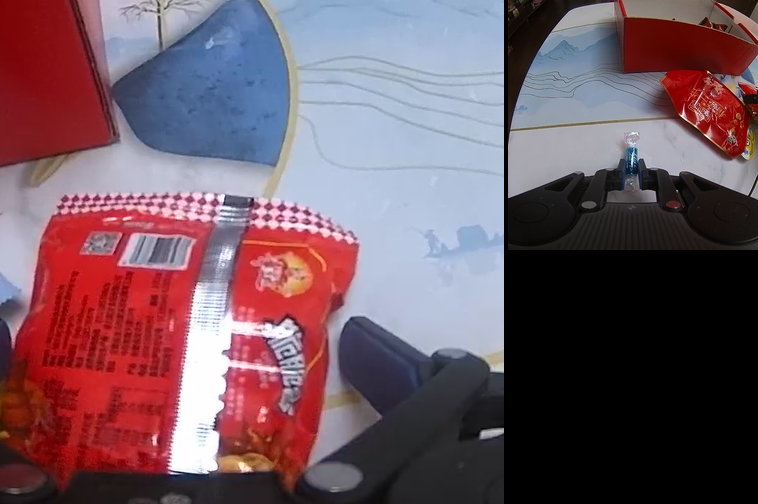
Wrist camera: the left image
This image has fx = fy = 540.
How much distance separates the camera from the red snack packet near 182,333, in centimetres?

It's about 13.0 centimetres away.

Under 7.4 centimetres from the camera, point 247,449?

no

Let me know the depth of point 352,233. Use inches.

Point 352,233 sits about 7.2 inches away.

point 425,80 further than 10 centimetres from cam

yes

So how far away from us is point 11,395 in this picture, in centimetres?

Roughly 12.5 centimetres from the viewpoint.

